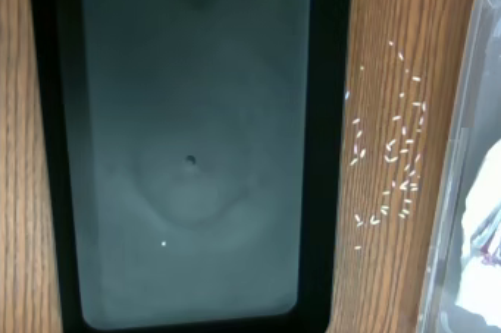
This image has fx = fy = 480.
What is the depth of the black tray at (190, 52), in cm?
34.1
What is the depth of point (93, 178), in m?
0.33
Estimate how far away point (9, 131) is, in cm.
31.1
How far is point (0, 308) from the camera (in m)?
0.34
